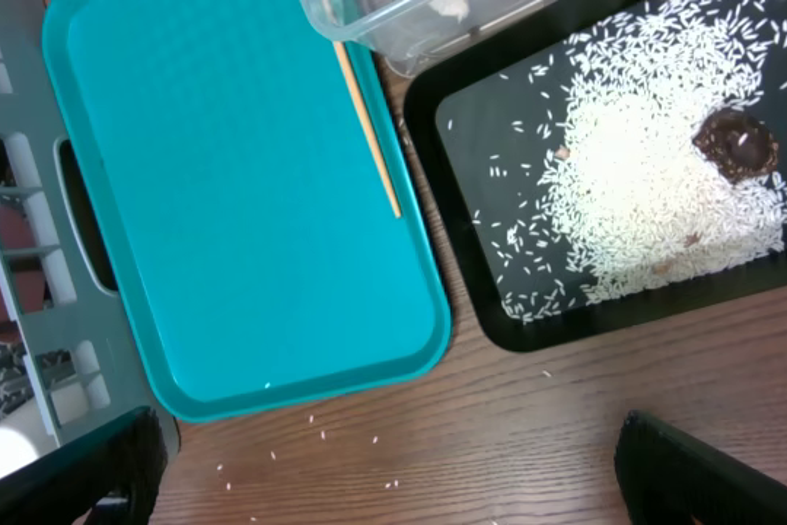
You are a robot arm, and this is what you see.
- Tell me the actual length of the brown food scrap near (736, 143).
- 42mm
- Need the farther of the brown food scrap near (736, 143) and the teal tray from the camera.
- The teal tray
